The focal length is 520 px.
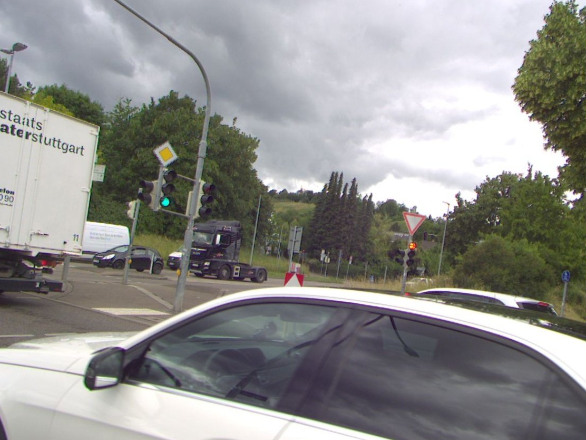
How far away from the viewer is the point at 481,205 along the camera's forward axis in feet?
143

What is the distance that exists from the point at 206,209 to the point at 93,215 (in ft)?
9.05

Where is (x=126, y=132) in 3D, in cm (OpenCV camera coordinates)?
(-2000, -1000, 6515)

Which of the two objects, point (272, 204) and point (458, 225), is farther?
point (272, 204)

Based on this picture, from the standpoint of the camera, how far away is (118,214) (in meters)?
54.7

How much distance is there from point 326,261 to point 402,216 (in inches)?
2164

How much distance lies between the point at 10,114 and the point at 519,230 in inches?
1186

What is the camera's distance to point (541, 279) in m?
26.2

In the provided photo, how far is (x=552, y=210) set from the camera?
33.2 meters

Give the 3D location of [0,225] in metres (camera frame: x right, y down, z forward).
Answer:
(-4.97, 0.11, 9.22)

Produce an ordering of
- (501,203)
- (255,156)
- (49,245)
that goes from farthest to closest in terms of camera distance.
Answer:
1. (255,156)
2. (501,203)
3. (49,245)

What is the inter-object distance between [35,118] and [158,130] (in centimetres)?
4986

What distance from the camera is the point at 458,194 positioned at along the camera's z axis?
44.0 m

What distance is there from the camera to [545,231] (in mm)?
32262

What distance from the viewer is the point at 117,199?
56.9m

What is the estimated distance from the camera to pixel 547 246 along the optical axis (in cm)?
3203

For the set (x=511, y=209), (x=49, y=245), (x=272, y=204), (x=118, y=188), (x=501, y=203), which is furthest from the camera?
(x=272, y=204)

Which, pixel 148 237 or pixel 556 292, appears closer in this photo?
pixel 556 292

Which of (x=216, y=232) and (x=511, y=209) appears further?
(x=511, y=209)

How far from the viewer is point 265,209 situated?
7178cm

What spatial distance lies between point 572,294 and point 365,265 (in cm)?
5133

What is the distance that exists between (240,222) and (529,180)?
36.4m

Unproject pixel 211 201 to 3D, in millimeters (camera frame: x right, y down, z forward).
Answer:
(-1951, -404, 12741)
